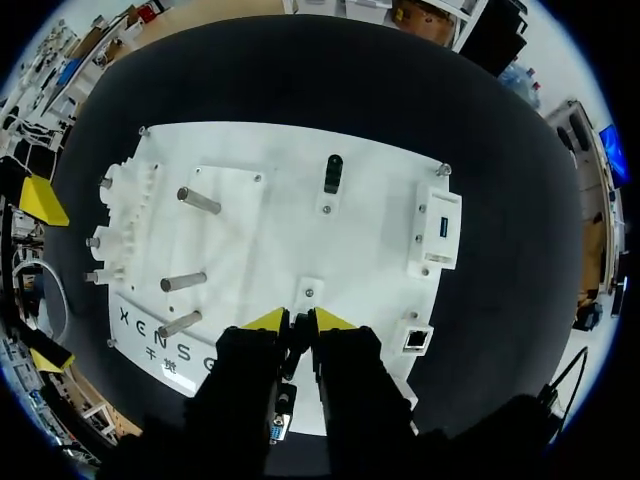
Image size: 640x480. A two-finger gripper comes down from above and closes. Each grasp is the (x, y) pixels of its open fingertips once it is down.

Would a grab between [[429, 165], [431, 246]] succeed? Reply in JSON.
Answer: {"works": false, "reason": "finger_hits_object"}

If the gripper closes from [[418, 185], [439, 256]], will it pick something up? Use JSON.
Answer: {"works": false, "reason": "too_narrow"}

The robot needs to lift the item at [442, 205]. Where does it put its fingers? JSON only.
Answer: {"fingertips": [[396, 217], [458, 253]]}

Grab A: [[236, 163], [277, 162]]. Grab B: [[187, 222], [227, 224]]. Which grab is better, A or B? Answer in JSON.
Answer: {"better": "B", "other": "slips"}

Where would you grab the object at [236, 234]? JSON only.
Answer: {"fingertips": [[169, 265], [220, 296]]}

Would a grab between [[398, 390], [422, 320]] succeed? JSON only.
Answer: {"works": false, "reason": "blocked"}

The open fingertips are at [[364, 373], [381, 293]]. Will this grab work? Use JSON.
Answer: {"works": false, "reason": "misses"}

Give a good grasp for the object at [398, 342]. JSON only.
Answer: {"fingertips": [[381, 339], [435, 336]]}

